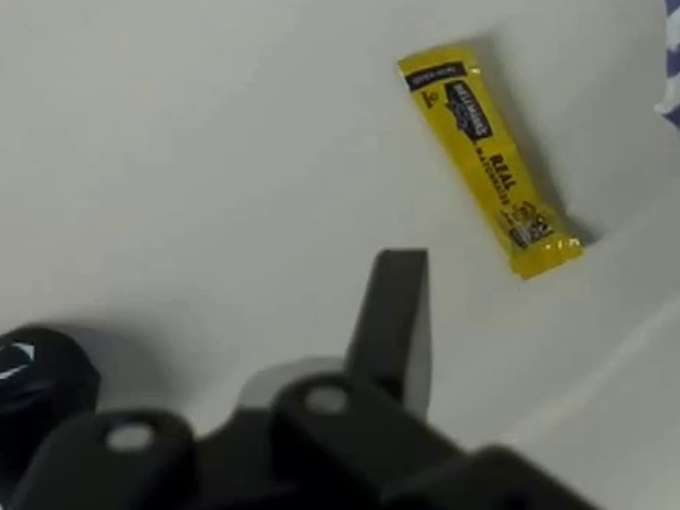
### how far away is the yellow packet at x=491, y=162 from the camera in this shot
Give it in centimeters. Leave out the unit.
40

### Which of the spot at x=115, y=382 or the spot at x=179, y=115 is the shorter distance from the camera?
spot at x=179, y=115

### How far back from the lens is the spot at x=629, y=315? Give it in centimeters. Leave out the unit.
46

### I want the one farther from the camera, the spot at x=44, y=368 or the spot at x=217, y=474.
spot at x=44, y=368

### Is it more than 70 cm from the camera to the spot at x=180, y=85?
no

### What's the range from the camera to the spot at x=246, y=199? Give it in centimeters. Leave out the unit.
42

